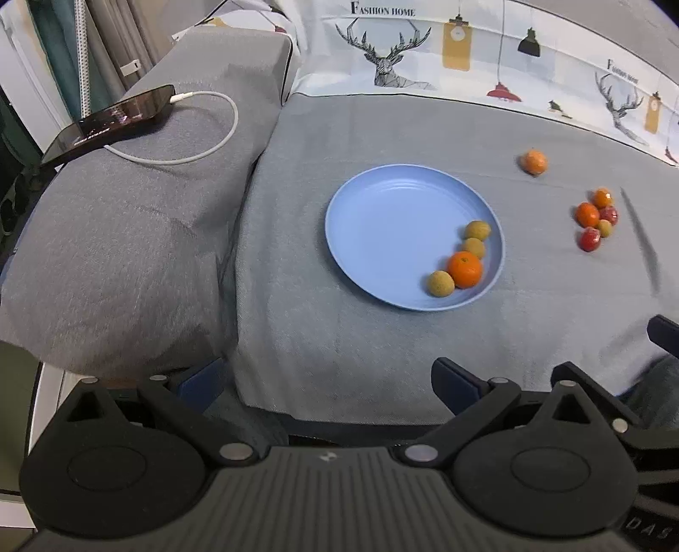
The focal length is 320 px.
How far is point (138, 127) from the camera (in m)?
0.221
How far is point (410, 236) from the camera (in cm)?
34.0
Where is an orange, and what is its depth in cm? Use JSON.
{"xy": [465, 267], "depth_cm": 29.1}
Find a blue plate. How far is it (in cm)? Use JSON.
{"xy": [394, 221], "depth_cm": 34.9}
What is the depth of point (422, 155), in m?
0.417
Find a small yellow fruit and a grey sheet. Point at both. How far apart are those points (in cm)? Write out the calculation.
Small yellow fruit: pixel (439, 284), depth ≈ 29.2 cm
Grey sheet: pixel (321, 351), depth ≈ 28.9 cm
Offset in the image plane ≈ 12.9 cm
Depth offset = 29.2 - 28.9 = 0.3 cm
Total distance = √(offset in the image plane² + depth offset²) = √(12.9² + 0.3²) = 12.9 cm
